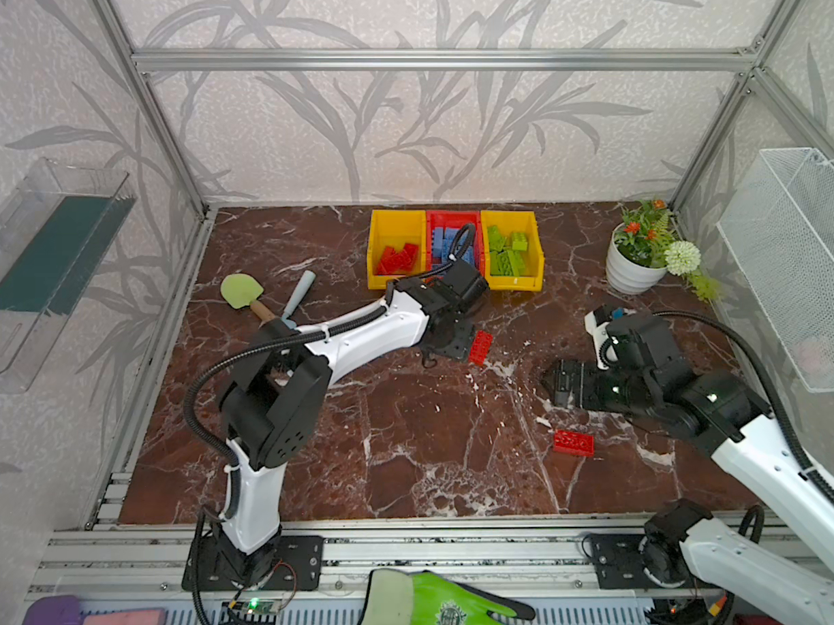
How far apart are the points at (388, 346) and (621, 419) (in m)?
0.522
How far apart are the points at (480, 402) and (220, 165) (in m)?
0.794
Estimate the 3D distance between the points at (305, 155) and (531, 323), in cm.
63.2
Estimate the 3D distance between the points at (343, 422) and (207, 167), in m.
0.683
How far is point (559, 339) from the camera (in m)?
1.001
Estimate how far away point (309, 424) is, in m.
0.514
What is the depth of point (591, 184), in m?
1.237
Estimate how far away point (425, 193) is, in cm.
124.9
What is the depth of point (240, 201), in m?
1.263
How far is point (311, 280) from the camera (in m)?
1.068
